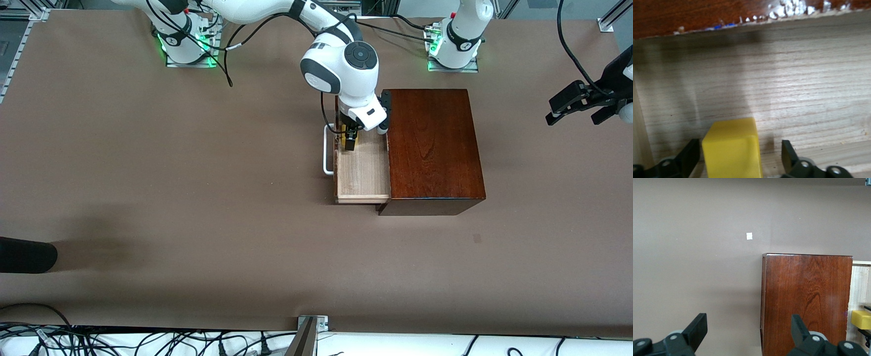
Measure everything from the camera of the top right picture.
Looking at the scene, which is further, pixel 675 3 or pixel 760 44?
pixel 760 44

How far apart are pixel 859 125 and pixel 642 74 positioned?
0.264m

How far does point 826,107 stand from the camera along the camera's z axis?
0.177m

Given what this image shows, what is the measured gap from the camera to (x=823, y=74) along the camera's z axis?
17.1cm

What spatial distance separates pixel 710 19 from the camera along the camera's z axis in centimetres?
7.8

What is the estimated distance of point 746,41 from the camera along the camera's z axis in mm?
163

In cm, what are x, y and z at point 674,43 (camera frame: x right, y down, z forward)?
(-8.5, -4.9, 16.0)

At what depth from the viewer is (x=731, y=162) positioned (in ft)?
0.421

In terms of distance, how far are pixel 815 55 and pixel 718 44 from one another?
10.9 cm

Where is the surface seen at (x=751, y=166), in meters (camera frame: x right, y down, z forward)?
(0.000, 0.069, 0.130)

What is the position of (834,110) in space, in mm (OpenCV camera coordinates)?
(100, 26, 178)

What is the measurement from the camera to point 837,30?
16.5 centimetres

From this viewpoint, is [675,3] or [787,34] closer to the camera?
[675,3]

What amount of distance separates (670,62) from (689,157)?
10.3 centimetres

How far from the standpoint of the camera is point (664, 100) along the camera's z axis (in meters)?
0.168

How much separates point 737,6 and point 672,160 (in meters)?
0.115

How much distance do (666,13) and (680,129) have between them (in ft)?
0.445

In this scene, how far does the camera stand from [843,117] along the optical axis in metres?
0.179

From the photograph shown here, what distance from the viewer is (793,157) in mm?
115

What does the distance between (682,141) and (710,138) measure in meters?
0.066

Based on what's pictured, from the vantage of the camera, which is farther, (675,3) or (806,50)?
(806,50)
